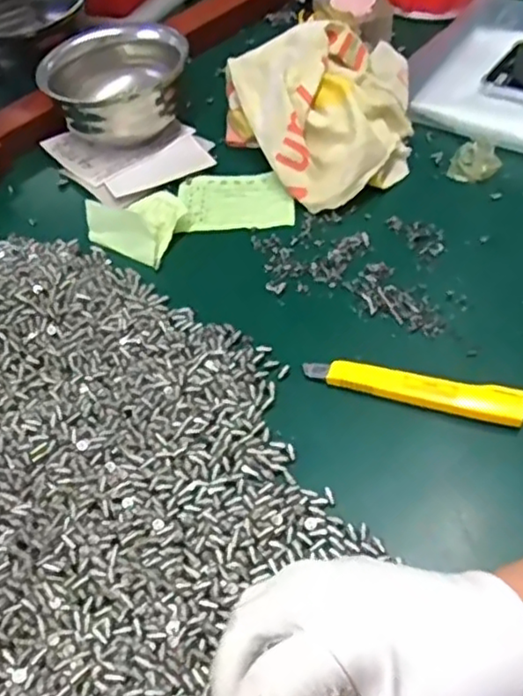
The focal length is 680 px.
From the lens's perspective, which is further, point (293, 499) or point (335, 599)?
point (293, 499)

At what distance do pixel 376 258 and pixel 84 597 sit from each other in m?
0.295

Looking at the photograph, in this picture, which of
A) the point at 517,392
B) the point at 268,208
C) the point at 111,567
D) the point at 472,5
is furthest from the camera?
the point at 472,5

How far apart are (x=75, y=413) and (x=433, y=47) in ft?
1.567

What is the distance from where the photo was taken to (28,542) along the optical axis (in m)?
0.354

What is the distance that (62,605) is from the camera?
0.338 metres

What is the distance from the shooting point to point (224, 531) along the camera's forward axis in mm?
358

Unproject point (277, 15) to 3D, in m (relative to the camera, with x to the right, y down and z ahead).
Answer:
(0.016, -0.342, 0.717)

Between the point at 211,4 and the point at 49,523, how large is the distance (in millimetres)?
629

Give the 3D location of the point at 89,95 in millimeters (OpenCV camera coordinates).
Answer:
(-150, -219, 595)

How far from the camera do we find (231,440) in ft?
1.299

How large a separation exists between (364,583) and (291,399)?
17.5 cm

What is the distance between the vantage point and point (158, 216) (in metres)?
0.515

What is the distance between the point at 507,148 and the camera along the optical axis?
1.759 feet

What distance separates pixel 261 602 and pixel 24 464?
201 millimetres

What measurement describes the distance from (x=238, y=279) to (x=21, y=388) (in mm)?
167

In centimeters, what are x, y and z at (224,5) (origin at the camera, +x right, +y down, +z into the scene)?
(-4.1, -37.3, 75.8)

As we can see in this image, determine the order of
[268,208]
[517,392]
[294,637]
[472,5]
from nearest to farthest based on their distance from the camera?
1. [294,637]
2. [517,392]
3. [268,208]
4. [472,5]

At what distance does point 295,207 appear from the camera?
0.524m

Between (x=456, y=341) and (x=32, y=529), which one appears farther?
(x=456, y=341)

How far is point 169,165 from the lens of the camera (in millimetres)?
569

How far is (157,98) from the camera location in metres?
0.566

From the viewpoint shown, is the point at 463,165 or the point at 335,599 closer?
the point at 335,599
